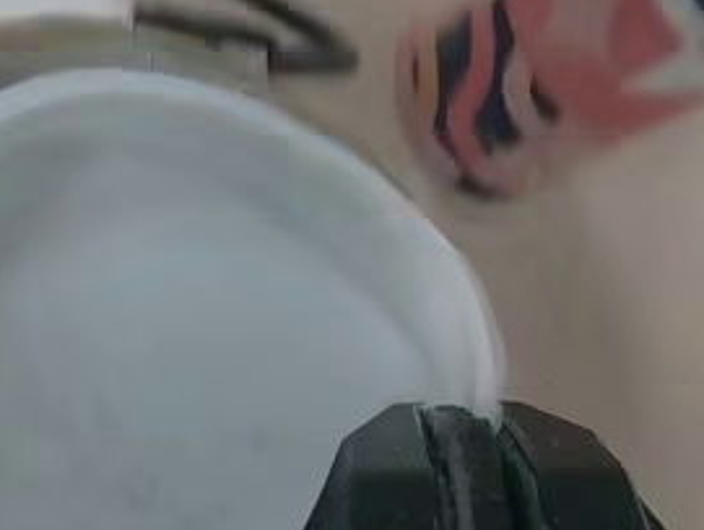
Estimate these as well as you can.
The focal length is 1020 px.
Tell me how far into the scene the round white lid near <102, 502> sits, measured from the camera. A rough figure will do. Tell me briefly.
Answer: It's roughly 102 millimetres from the lens.
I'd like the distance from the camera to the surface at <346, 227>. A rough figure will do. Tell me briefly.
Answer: 113 millimetres from the camera.
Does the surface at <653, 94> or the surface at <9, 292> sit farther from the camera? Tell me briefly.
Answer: The surface at <653, 94> sits farther back.
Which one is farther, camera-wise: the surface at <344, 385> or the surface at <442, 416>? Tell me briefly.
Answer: My answer is the surface at <344, 385>.
